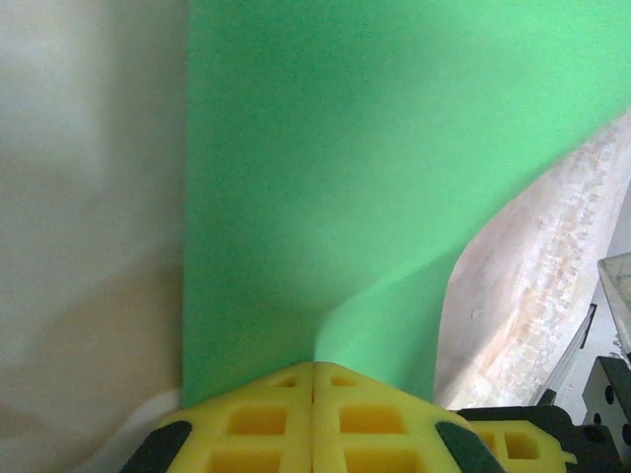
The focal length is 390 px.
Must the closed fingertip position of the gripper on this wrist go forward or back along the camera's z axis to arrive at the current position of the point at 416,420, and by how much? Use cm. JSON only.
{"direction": "back", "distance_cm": 2.9}

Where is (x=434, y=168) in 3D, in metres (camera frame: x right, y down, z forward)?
(0.032, -0.018, 0.099)

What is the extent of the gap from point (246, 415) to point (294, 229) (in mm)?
36

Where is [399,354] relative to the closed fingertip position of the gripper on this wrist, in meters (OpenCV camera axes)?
(0.028, 0.002, 0.029)

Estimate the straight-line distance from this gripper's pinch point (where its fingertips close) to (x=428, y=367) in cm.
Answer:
6.6

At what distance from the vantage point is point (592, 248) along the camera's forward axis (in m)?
0.391

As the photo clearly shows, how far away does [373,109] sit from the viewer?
7.8 centimetres

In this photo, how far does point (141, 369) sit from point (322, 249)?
4.0cm

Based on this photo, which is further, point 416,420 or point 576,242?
point 576,242

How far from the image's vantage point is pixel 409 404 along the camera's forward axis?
70mm

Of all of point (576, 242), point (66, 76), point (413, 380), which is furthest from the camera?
point (576, 242)

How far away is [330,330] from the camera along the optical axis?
0.093 m

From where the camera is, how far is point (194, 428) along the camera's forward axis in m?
0.062

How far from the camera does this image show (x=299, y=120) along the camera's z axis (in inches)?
2.64

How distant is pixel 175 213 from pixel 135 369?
0.026m

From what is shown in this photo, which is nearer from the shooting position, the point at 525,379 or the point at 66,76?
the point at 66,76

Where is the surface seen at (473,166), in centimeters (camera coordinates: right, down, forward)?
(4.8, -2.2, 11.3)

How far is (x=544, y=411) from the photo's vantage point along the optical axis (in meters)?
0.137

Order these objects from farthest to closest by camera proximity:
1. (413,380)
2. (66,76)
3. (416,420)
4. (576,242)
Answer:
(576,242)
(413,380)
(416,420)
(66,76)

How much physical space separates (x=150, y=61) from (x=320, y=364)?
6.7cm

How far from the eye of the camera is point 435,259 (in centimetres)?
11.9

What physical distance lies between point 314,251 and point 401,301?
44 mm

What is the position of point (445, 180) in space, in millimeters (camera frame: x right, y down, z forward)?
(37, -16, 105)

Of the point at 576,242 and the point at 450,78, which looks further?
the point at 576,242

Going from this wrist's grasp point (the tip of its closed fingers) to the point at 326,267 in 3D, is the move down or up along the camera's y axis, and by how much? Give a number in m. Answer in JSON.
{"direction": "up", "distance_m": 0.028}

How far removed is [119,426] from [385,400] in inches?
1.80

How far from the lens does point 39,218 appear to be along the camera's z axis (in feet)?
0.151
